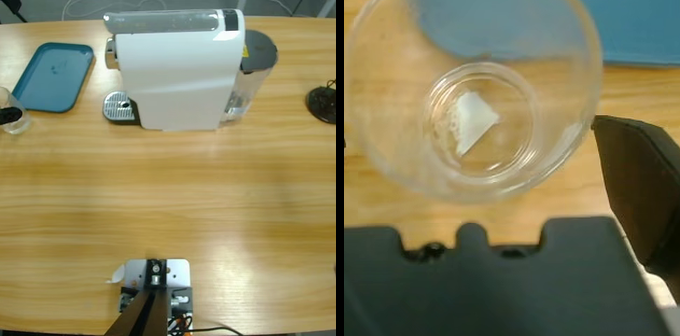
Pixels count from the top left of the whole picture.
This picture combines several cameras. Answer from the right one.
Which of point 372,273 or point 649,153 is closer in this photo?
point 372,273

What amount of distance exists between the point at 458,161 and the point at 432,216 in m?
0.03

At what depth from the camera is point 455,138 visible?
0.537 feet

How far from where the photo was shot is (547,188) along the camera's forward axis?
16.8 centimetres

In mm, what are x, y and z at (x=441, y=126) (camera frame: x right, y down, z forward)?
(-37, -22, 163)

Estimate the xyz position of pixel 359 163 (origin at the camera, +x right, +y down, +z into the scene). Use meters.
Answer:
(-0.082, -0.002, 0.164)

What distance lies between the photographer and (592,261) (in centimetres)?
5.4

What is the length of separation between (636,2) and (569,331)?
0.18 metres

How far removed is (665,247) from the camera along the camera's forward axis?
8.9 centimetres

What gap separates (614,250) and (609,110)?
128 mm

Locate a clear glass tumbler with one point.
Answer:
(471, 72)

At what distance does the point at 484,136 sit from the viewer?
165 millimetres

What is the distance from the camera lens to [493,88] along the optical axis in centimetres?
16.6

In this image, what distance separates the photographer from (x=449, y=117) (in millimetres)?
164

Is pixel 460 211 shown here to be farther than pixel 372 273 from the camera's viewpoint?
Yes

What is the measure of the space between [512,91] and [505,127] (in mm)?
19

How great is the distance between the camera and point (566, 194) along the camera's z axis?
0.17 meters

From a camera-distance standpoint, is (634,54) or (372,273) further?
(634,54)
